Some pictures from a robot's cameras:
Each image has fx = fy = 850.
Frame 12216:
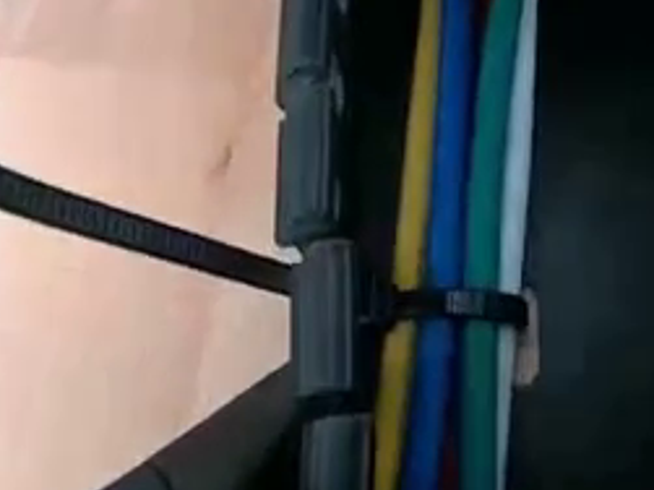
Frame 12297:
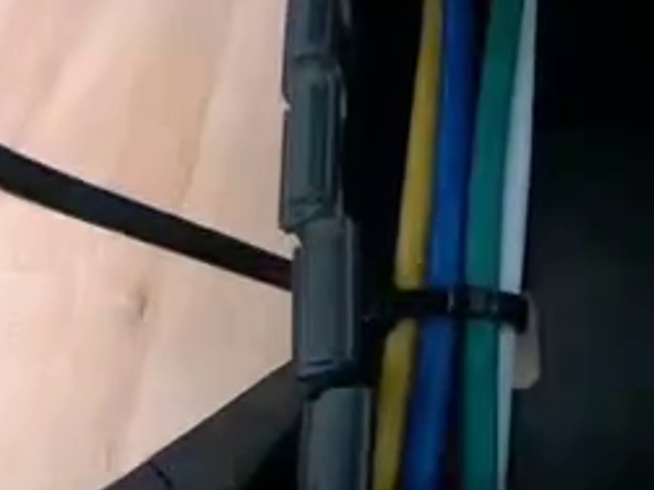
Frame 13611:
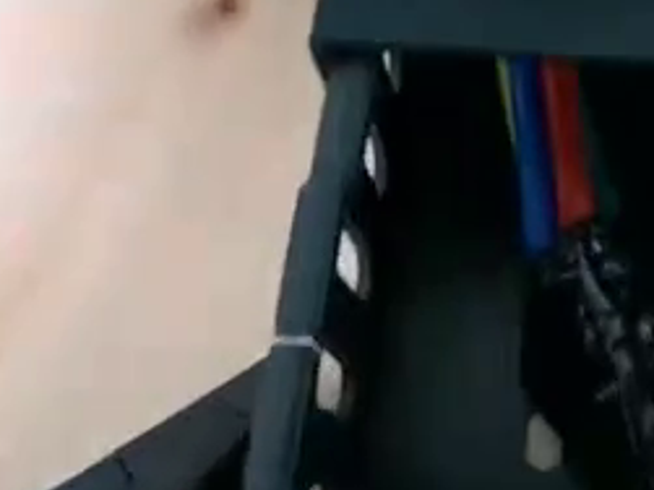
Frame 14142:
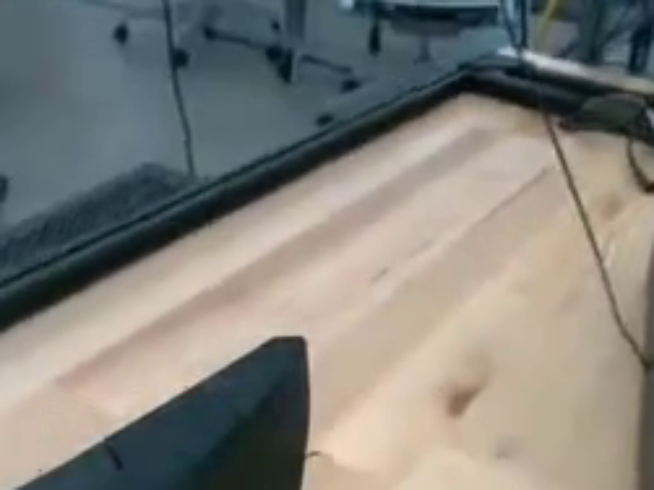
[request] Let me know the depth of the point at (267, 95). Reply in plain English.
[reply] That's 3191 millimeters.
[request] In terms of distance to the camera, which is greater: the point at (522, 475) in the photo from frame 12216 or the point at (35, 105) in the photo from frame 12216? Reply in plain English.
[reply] My answer is the point at (35, 105) in the photo from frame 12216.
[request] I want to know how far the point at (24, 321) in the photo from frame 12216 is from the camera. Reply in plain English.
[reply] It's about 123 millimeters away.
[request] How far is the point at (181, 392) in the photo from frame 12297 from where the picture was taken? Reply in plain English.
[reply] Close to 113 millimeters.
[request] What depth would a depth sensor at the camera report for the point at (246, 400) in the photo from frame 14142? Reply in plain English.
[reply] 89 millimeters.
